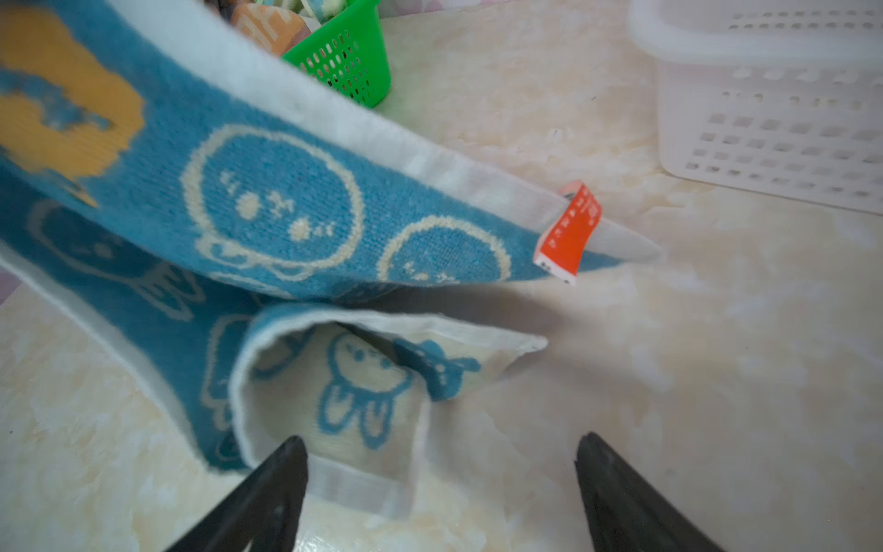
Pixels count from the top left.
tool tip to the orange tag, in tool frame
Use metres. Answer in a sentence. You'd move 0.043 metres right, 0.054 metres up and 0.033 metres forward.
